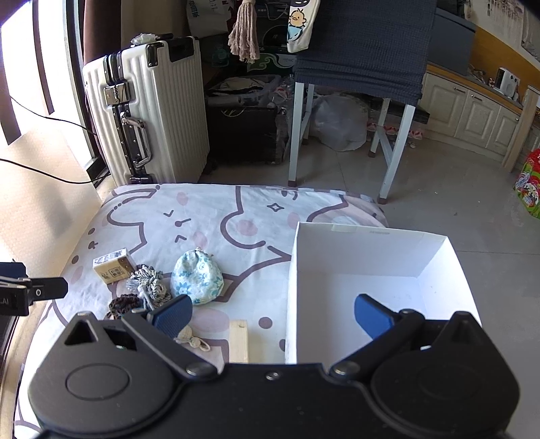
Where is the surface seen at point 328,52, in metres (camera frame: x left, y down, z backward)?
(-0.140, -0.482, -0.529)

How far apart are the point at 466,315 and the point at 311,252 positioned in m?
0.33

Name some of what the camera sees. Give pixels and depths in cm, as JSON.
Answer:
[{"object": "wooden block", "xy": [238, 340], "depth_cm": 30.7}, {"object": "dark cloth", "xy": [365, 43], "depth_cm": 48.5}, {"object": "white box", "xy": [378, 270], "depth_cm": 42.4}]

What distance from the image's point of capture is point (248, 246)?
0.48 meters

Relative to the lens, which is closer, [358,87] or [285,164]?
[358,87]

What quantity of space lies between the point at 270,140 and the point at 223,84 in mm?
431

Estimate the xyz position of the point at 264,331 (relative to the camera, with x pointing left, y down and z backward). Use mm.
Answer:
(17, 147, -359)

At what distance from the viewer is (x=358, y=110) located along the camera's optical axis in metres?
1.04

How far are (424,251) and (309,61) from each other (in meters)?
0.56

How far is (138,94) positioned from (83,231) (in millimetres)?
371

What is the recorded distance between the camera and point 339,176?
0.97 meters

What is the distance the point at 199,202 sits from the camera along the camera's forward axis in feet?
1.82

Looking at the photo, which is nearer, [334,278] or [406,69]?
[334,278]

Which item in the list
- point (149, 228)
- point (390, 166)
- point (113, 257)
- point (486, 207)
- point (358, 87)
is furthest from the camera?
point (486, 207)

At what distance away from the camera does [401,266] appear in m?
0.41

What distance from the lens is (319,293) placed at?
1.333ft

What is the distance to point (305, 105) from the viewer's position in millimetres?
1034

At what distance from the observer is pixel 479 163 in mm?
1236
